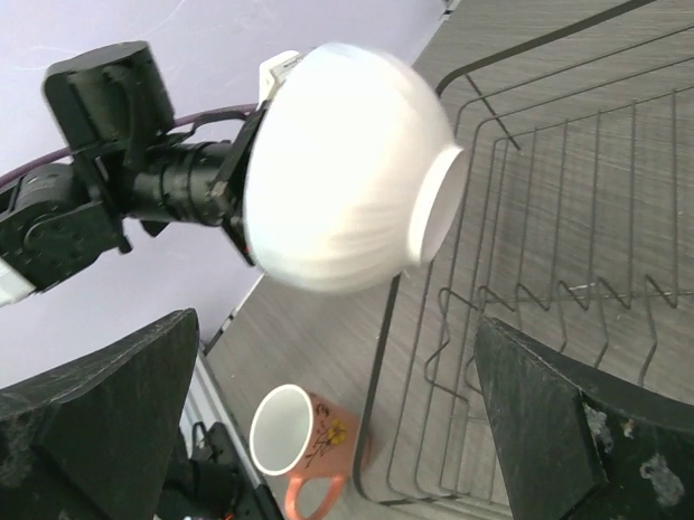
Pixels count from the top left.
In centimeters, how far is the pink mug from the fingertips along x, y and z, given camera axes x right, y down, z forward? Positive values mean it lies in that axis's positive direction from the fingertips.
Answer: (-2.4, 12.8, 27.0)
